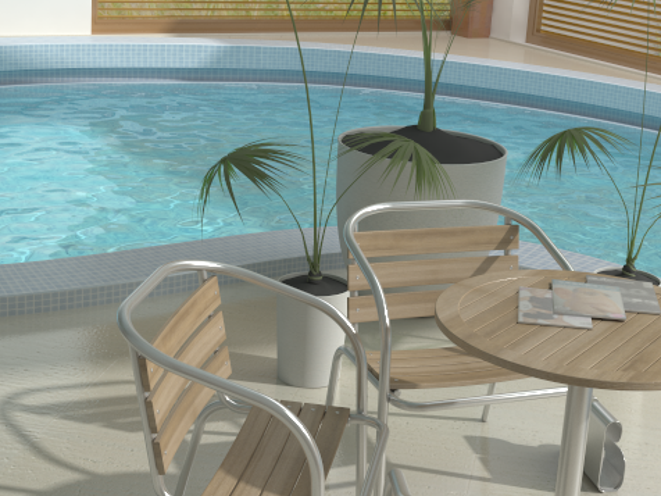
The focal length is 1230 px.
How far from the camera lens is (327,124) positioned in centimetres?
939

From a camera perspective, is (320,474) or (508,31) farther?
(508,31)

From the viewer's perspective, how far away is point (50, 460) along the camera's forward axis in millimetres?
3534

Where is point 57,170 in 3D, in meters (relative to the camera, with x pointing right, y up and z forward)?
(-1.63, 0.47, 7.57)

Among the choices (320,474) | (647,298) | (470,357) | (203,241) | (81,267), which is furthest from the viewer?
(203,241)

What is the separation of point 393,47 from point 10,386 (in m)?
8.29

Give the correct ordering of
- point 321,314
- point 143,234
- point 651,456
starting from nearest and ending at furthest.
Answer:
point 651,456 < point 321,314 < point 143,234

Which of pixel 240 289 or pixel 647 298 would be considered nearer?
pixel 647 298

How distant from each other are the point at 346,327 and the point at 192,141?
5681mm

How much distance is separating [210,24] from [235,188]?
15.5 feet

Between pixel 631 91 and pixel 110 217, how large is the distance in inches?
200

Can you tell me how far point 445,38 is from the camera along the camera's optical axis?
1273cm

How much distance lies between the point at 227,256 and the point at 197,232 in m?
1.46

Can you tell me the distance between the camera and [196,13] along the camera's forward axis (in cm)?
1855

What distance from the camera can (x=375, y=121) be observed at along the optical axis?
9615mm

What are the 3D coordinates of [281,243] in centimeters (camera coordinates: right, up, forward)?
(-21, 2, 530)

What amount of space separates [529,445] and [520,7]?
31.4ft

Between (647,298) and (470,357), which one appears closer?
(647,298)

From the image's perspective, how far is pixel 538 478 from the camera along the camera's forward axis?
3.56m

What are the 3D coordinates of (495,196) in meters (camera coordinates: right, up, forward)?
(0.62, 0.19, 4.63)

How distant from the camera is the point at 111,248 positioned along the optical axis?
244 inches

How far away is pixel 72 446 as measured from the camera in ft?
11.9

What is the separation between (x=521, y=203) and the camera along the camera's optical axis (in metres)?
7.51
